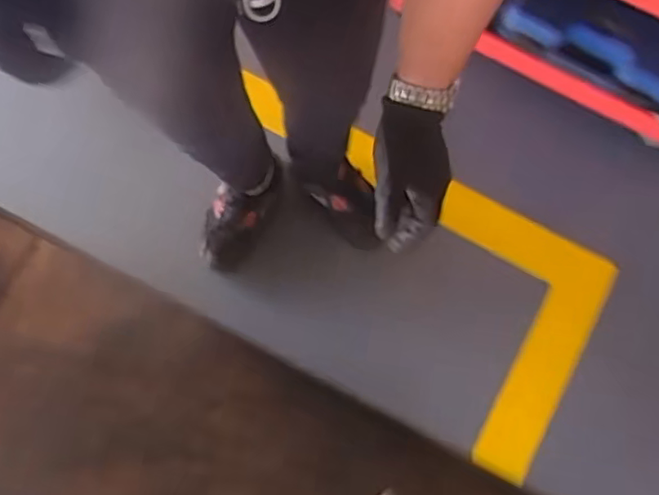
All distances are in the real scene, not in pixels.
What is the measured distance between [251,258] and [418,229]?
2.458 feet

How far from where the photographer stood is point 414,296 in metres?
1.380

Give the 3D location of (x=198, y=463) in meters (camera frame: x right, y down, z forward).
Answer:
(-0.094, 0.153, 0.436)

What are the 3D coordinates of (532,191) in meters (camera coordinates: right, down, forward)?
(0.529, -0.149, 1.645)

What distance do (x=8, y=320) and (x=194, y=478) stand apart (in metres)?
0.183

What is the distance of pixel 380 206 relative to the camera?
577mm

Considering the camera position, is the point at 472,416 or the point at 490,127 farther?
the point at 490,127

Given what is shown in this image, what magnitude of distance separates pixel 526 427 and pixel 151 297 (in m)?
0.992

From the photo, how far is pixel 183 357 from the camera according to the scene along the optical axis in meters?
0.467

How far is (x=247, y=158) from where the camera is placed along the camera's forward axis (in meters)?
1.104

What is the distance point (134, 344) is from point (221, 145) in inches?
24.93

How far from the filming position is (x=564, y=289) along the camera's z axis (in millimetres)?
1394

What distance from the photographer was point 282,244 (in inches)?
53.01

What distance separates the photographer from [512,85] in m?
1.769

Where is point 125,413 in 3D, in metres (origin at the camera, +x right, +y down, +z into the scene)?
(-0.151, 0.122, 0.446)

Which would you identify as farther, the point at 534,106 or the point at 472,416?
the point at 534,106

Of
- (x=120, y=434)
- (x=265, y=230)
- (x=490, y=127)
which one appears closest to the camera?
(x=120, y=434)

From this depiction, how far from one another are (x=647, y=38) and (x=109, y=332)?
1.219 metres

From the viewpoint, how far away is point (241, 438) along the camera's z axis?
1.454 feet

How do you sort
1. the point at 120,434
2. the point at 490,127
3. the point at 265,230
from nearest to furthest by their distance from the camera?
the point at 120,434 < the point at 265,230 < the point at 490,127

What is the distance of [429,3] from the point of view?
1.754 feet

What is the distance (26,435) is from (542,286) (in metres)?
1.152

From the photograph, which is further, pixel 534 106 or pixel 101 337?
pixel 534 106
